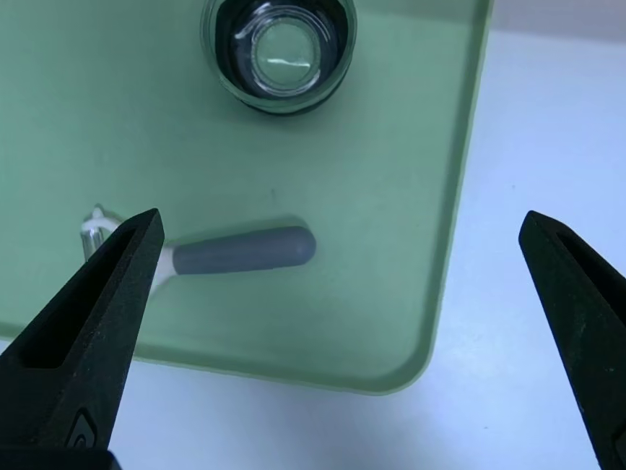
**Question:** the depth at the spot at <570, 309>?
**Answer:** 9.6 centimeters.

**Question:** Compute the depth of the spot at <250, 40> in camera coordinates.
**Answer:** 27.2 centimeters.

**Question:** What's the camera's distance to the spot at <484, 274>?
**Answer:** 28.9 centimeters.

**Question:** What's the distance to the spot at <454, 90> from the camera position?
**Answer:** 27.7 centimeters.

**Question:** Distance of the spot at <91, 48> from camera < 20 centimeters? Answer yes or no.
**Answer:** No.

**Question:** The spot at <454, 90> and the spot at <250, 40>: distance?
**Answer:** 12.2 centimeters.

